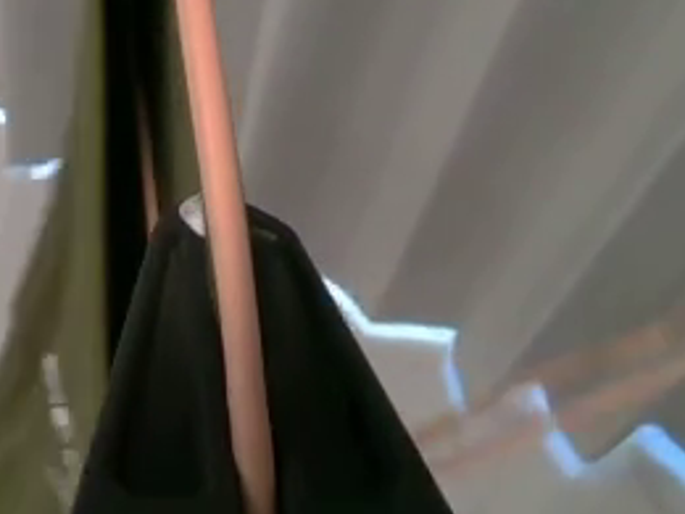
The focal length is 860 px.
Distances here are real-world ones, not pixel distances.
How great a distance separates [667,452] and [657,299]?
13.13 inches

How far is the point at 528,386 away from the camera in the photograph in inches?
51.42

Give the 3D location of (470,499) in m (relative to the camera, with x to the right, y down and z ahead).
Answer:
(0.169, 0.335, 1.248)

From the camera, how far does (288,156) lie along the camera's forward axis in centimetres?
119.1

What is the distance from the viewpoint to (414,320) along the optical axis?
1347mm

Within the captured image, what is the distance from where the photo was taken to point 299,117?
3.727ft

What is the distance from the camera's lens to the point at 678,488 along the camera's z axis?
1.332 meters

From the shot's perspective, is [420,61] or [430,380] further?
[430,380]

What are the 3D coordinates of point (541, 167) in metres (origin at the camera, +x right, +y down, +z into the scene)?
(0.223, -0.105, 1.065)

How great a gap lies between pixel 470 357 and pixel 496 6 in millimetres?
553

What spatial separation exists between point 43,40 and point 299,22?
1.433 feet

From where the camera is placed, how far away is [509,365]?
123.4cm

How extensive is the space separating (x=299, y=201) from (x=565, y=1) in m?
0.476

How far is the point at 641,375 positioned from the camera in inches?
46.56

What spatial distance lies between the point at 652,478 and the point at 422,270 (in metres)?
0.442

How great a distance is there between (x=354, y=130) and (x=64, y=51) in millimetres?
460

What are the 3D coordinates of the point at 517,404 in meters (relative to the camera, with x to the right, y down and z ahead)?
(0.247, 0.216, 1.337)

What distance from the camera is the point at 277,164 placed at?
3.930ft

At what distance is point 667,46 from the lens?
2.958 ft
